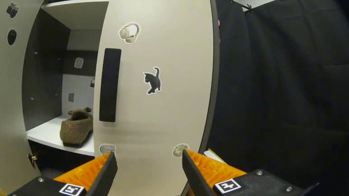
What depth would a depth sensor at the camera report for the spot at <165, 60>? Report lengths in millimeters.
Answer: ~272 mm
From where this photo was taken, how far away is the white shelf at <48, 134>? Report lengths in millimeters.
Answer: ~293 mm
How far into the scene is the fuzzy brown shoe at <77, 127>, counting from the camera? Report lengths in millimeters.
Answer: ~275 mm
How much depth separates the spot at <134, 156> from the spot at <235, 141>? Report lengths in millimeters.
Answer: ~615 mm
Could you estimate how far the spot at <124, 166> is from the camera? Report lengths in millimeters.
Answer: ~286 mm
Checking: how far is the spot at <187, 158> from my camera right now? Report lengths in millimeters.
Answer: ~133 mm
